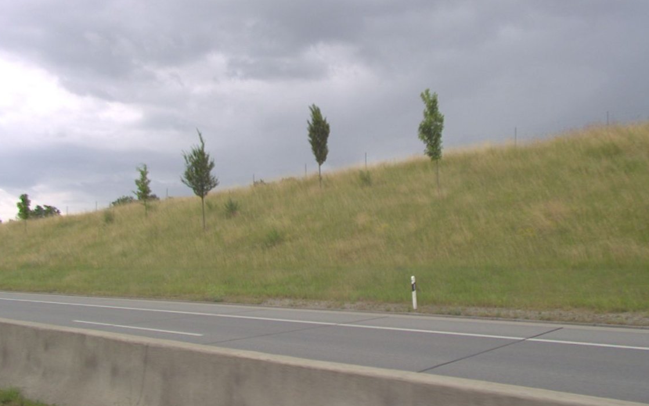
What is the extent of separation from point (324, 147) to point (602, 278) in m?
24.2

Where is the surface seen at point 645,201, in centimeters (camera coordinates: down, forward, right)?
(-1, 2291, 1233)

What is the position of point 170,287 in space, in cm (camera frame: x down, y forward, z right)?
(428, 2984, -810)

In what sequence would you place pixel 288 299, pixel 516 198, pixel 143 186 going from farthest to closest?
pixel 143 186, pixel 516 198, pixel 288 299

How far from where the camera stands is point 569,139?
3307cm

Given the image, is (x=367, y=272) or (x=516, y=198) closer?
(x=367, y=272)

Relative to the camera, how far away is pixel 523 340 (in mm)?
12252

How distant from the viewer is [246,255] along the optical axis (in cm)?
3132

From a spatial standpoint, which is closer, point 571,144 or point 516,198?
point 516,198

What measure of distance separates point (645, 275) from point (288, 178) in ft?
98.1

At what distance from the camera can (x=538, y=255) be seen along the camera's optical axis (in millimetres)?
20843

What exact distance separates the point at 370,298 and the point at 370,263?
3935 millimetres

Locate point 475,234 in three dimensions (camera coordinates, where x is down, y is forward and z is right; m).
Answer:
(1.33, 24.74, 6.37)

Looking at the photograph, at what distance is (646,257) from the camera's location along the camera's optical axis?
18546mm

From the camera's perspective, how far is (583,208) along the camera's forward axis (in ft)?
77.9

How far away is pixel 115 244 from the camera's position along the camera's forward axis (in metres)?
43.8

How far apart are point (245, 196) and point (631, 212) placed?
2953 centimetres

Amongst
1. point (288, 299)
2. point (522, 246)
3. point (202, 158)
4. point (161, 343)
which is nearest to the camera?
point (161, 343)

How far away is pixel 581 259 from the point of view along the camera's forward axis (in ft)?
64.0

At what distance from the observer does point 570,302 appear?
56.2ft

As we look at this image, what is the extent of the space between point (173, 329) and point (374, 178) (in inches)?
954

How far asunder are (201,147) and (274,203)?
6.25m

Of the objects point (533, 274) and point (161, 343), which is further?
point (533, 274)
